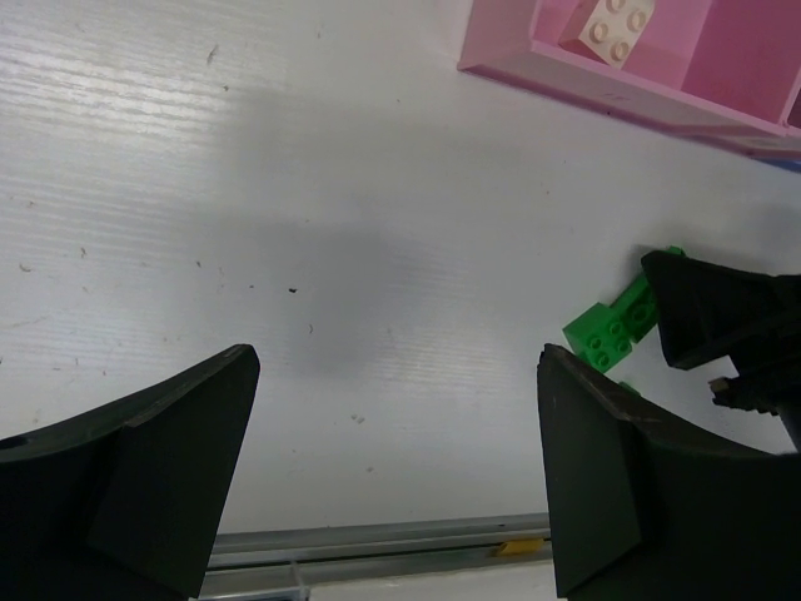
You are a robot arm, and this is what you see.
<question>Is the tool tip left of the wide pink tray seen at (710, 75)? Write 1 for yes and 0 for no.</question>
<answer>1</answer>
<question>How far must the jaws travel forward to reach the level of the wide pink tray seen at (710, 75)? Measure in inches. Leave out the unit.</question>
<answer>8</answer>
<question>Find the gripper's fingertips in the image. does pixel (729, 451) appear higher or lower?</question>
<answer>lower</answer>
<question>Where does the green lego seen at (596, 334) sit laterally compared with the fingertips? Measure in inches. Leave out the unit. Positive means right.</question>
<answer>5</answer>
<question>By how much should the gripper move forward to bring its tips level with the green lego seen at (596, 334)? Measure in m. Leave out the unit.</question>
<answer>0.11</answer>
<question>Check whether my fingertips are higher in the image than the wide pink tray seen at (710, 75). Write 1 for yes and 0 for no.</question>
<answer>0</answer>
